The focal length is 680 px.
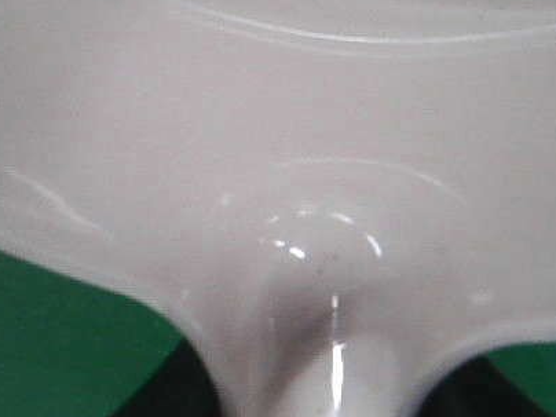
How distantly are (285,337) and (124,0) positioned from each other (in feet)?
0.21

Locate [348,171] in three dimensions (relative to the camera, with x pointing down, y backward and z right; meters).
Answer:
(-0.006, -0.109, 0.011)

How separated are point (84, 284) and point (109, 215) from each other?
0.06 m

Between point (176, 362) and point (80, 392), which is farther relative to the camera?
point (80, 392)

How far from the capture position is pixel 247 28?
0.12 m

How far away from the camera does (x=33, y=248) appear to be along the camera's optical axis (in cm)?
13.5

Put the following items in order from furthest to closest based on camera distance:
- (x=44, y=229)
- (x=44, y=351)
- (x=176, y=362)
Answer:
(x=44, y=351) → (x=44, y=229) → (x=176, y=362)

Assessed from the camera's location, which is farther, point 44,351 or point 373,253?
point 44,351

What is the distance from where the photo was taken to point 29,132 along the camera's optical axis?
0.11 metres

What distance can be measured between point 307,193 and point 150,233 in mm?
25

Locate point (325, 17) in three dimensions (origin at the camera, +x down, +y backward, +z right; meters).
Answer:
(-0.033, -0.115, 0.008)

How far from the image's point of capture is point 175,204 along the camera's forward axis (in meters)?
0.11

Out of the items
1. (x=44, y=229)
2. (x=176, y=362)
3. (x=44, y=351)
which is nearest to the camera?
(x=176, y=362)

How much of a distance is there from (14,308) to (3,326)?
1.3 cm

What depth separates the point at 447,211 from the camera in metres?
0.10

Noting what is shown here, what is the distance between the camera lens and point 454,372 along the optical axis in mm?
90

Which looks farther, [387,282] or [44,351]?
[44,351]

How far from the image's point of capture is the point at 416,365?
9.1cm

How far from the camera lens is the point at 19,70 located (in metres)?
0.11

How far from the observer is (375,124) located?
0.11m

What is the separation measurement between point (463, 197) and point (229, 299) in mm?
39

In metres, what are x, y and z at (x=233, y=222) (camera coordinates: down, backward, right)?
(0.002, -0.108, -0.007)
